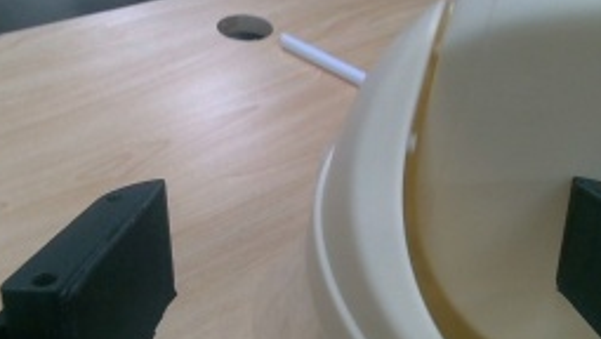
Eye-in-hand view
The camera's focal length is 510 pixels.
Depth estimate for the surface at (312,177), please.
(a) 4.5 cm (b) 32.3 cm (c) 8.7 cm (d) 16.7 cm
(b)
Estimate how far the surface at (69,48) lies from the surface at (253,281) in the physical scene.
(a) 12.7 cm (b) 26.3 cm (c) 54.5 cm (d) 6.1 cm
(b)
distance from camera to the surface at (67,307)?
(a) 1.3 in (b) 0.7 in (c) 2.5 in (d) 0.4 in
(c)
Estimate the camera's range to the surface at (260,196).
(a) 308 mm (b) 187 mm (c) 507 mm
(a)
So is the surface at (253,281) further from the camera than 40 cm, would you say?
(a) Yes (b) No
(b)
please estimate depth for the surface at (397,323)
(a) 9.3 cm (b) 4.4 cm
(a)
